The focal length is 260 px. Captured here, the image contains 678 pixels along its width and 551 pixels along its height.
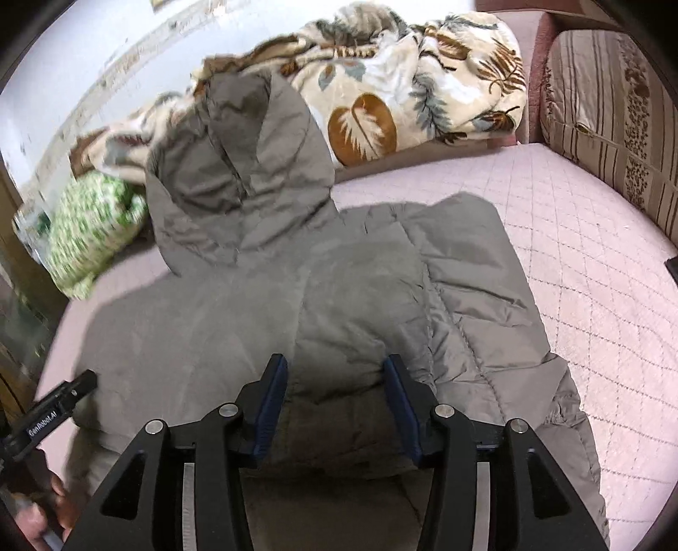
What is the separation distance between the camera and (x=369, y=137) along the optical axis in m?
0.349

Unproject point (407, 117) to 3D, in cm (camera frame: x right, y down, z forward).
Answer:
(10.8, -26.0, 31.4)

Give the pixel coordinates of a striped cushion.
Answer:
(615, 119)

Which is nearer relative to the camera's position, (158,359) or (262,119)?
(158,359)

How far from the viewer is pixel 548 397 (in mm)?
95

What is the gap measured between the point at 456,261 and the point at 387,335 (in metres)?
0.080

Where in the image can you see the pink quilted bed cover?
(593, 271)

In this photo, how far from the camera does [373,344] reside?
4.82 inches

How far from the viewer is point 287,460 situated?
4.13 inches

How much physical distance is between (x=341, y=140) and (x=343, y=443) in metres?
0.401

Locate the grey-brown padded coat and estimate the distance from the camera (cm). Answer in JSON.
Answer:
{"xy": [339, 305], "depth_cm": 13.7}

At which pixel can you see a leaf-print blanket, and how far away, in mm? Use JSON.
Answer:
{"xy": [403, 85], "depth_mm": 299}

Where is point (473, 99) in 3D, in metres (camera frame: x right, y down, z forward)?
(0.230, -0.321, 0.299)

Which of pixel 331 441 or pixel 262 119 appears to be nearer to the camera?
pixel 331 441

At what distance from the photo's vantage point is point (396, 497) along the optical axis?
0.100m

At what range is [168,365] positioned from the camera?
0.511 ft

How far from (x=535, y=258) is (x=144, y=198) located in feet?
2.115

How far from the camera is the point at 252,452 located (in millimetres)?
62

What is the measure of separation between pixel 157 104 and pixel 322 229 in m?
0.587

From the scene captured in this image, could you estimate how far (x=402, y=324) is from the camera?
4.83 inches

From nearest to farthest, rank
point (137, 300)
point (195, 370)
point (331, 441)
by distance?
point (331, 441) < point (195, 370) < point (137, 300)
